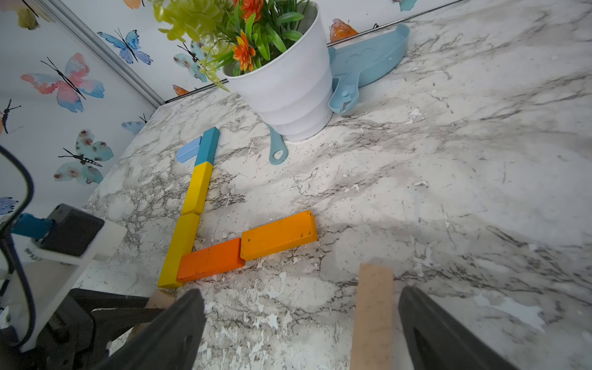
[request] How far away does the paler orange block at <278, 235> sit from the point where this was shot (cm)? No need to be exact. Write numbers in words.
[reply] twenty-two centimetres
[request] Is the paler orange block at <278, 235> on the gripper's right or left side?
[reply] left
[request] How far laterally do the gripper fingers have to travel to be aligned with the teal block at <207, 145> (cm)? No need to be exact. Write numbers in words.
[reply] left by seventeen centimetres
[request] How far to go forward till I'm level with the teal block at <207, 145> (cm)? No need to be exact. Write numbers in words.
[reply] thirty-one centimetres
